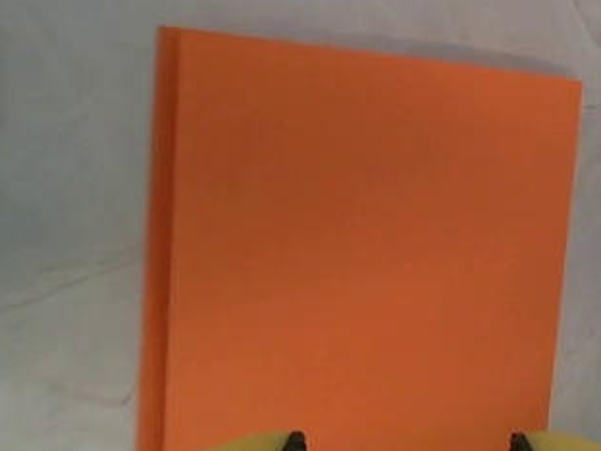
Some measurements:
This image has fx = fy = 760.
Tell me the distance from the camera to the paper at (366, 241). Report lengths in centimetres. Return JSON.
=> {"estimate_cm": 15.1}
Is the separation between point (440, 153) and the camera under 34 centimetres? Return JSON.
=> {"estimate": true}
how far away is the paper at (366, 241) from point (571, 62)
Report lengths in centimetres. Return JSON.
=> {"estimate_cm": 6.7}
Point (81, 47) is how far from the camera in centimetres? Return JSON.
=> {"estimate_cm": 12.4}
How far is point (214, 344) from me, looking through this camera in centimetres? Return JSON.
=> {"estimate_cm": 14.2}
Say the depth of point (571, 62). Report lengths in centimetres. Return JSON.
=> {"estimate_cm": 16.9}
